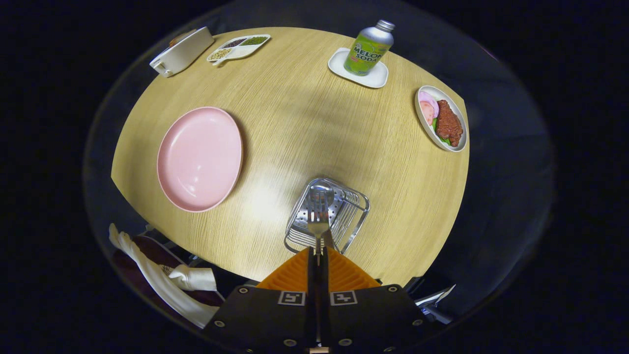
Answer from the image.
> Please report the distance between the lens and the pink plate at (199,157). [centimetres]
Somewhere near 24.1 cm.
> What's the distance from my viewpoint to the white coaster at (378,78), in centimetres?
26.8 cm from the camera.
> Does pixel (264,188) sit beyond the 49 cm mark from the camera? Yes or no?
No
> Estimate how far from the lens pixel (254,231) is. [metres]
Maybe 0.264 m.
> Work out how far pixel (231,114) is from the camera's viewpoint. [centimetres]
Approximately 25.0 cm.
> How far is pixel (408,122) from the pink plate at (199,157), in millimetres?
About 433 mm, straight-line.
